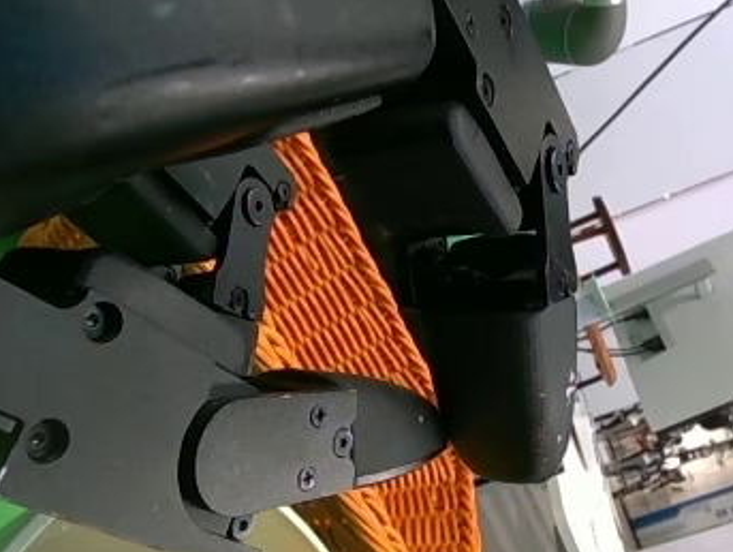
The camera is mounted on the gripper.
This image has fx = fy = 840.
what is distance of the point at column 687, row 152 to the camera
Options: 125.5 cm | 182.4 cm
Answer: 182.4 cm
what is distance of the point at column 693, row 407 to the camera
Options: 81.9 cm | 123.4 cm
Answer: 123.4 cm
what is distance of the point at column 221, row 450 to the camera
Options: 7.8 cm | 12.1 cm
Answer: 12.1 cm
what is distance of the point at column 201, row 441 to the camera
Options: 22.5 cm | 12.1 cm | 6.5 cm
Answer: 12.1 cm
what is distance of the point at column 593, row 343 to the camera
Options: 157.9 cm | 109.1 cm | 228.4 cm | 75.4 cm
Answer: 109.1 cm
